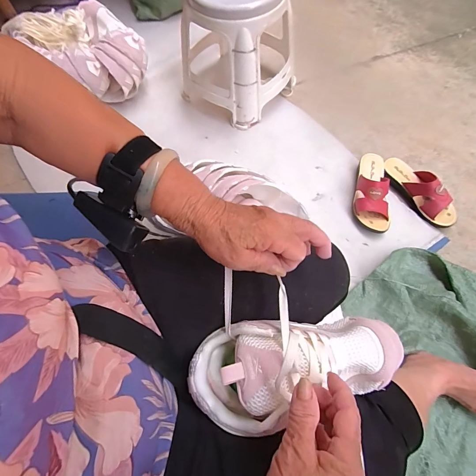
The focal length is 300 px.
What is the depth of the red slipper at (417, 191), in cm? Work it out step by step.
Opposite edges: (392, 157), (451, 226)
True span across the line of sight ≈ 23.4 cm
Apparent span = √((451 - 392)² + (226 - 157)²) = 91 px
Distance from the camera = focal length · true span / apparent span = 300 · 23.4 / 91 = 77.1 cm
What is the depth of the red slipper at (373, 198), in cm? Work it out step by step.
Opposite edges: (371, 153), (371, 231)
True span across the line of sight ≈ 20.1 cm
Apparent span = 231 - 153 = 78 px
Distance from the camera = focal length · true span / apparent span = 300 · 20.1 / 78 = 77.3 cm
